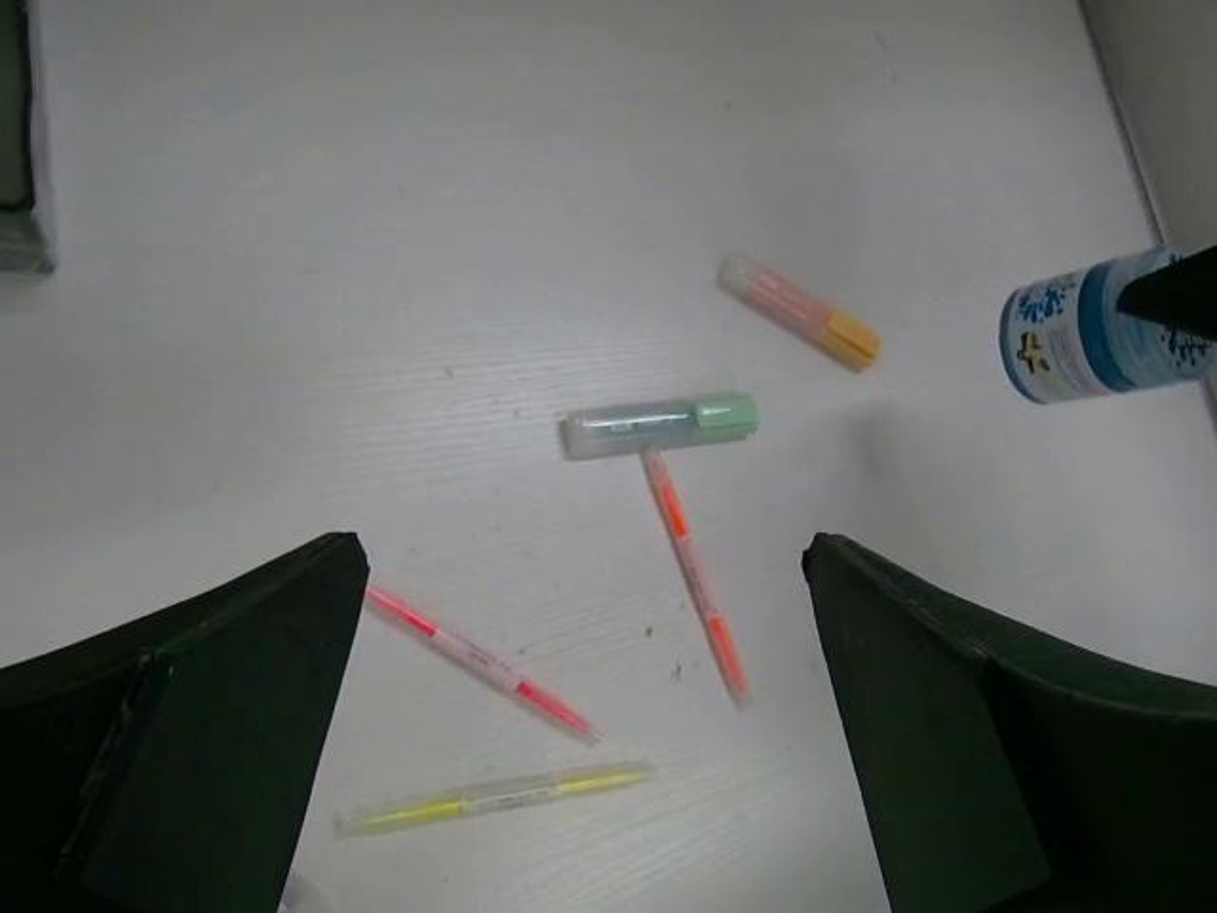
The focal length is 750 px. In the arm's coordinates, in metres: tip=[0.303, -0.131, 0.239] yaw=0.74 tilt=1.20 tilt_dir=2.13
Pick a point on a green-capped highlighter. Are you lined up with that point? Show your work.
Green-capped highlighter: at (715, 417)
Where the gripper would land if it went straight down: (412, 620)
Error right in the picture ≈ 0.159 m
Error up in the picture ≈ 0.115 m
Picture right, in the arm's axes = (cos(yaw), sin(yaw)) = (cos(0.74), sin(0.74)) = (0.738, 0.674)
Picture up, in the arm's axes = (-sin(yaw), cos(yaw)) = (-0.674, 0.738)
Move = error right · picture right + error up · picture up = 0.159 · (0.738, 0.674) + 0.115 · (-0.674, 0.738) = (0.040, 0.192) m
Target = tip + move = (0.303, -0.131) + (0.040, 0.192) = (0.343, 0.061) m
Distance to move = √(0.040² + 0.192²) = 0.196 m
Lined up (within 0.02 m)? 0.196 ≥ 0.02, so no
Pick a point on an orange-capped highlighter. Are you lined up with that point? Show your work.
Orange-capped highlighter: at (771, 293)
Where the gripper would land if it went straight down: (412, 620)
Error right in the picture ≈ 0.205 m
Error up in the picture ≈ 0.202 m
Picture right, in the arm's axes = (cos(yaw), sin(yaw)) = (cos(0.74), sin(0.74)) = (0.738, 0.674)
Picture up, in the arm's axes = (-sin(yaw), cos(yaw)) = (-0.674, 0.738)
Move = error right · picture right + error up · picture up = 0.205 · (0.738, 0.674) + 0.202 · (-0.674, 0.738) = (0.015, 0.287) m
Target = tip + move = (0.303, -0.131) + (0.015, 0.287) = (0.318, 0.156) m
Distance to move = √(0.015² + 0.287²) = 0.287 m
Lined up (within 0.02 m)? 0.287 ≥ 0.02, so no
